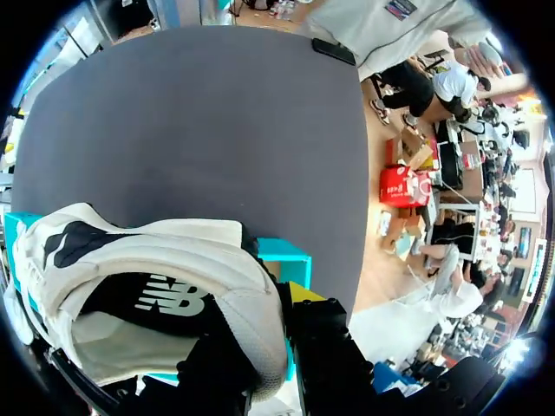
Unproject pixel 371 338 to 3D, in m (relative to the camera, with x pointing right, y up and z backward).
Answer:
(1.054, -1.391, -1.461)

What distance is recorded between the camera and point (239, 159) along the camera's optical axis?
36.9cm

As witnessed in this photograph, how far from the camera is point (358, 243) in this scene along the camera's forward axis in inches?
17.62

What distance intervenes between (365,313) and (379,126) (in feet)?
5.73

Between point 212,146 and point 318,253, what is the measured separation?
0.34 meters

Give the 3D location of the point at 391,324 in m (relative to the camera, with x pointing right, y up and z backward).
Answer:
(1.359, -1.321, -1.535)

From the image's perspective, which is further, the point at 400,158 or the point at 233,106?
the point at 400,158

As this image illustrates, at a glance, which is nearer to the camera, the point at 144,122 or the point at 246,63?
the point at 144,122

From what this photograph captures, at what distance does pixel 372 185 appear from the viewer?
1.33m

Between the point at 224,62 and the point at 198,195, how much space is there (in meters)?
0.35

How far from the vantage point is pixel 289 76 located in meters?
0.39

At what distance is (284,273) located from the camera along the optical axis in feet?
1.19

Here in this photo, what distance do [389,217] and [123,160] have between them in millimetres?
1731

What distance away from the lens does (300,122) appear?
0.40 m

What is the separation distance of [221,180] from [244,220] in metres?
0.10

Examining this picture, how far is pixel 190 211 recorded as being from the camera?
1.140 feet

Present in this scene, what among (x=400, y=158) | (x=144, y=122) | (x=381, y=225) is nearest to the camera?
(x=144, y=122)

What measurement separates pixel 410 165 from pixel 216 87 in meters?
1.48

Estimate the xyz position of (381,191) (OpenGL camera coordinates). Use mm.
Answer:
(867, 174, -1330)

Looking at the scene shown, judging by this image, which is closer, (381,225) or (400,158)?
(400,158)

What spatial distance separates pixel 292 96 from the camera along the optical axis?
392mm

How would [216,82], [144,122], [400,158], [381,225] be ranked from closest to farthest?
[144,122] < [216,82] < [400,158] < [381,225]

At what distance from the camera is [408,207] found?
1.32 meters
